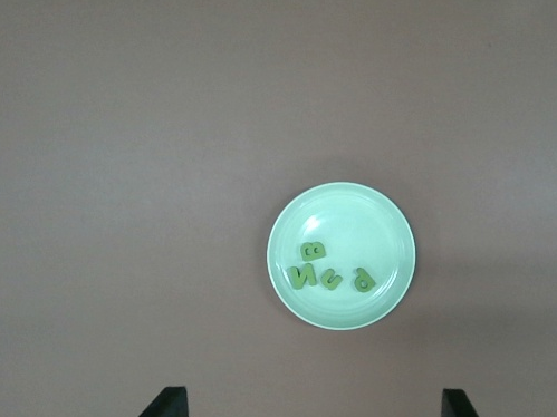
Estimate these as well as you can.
Give the depth of the small green letter at (364, 283) relative to the camera.
(A) 31.1cm
(B) 117.6cm
(C) 60.5cm
Answer:
(C)
Judging by the image, how wide do you think the green plate is?
(A) 20.0cm
(B) 9.3cm
Answer:
(A)
For this image, determine the depth of the green plate.
(A) 30.0cm
(B) 60.5cm
Answer:
(B)
